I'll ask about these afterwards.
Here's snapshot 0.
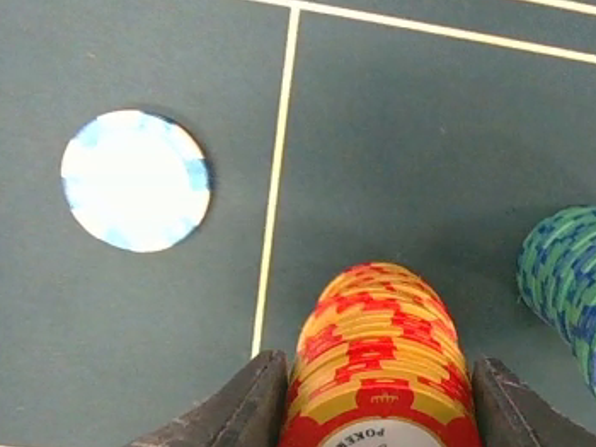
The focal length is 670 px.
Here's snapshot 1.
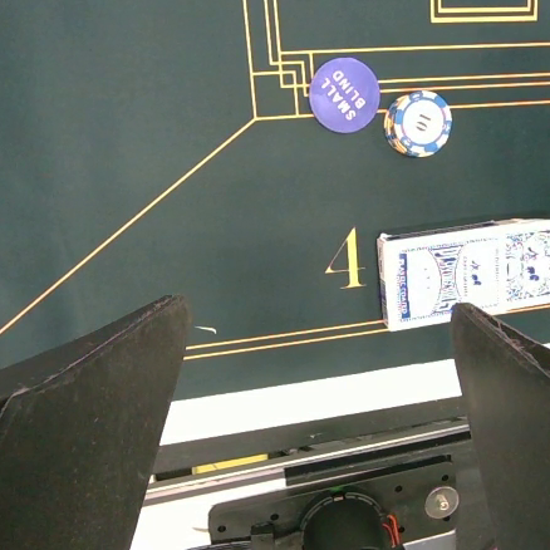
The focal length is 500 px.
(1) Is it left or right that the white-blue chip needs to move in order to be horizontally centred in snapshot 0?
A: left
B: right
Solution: B: right
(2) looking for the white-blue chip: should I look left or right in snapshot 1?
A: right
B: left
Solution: A: right
